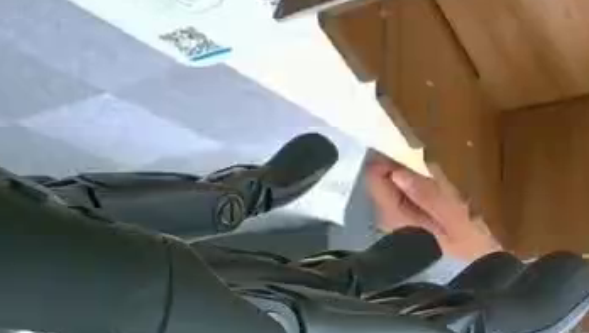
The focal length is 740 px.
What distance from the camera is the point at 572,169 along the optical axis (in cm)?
22.5

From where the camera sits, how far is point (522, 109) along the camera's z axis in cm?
24.6

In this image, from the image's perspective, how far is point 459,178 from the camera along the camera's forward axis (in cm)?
21.6

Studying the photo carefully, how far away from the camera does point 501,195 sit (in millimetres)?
238

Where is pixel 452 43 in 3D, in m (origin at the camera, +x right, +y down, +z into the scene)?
(0.050, -0.039, 0.226)

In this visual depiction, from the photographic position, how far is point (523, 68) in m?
0.230

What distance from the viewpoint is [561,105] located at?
9.32 inches

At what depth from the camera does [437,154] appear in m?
0.207

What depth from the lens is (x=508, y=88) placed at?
9.46 inches

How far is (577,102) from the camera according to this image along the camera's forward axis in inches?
9.17
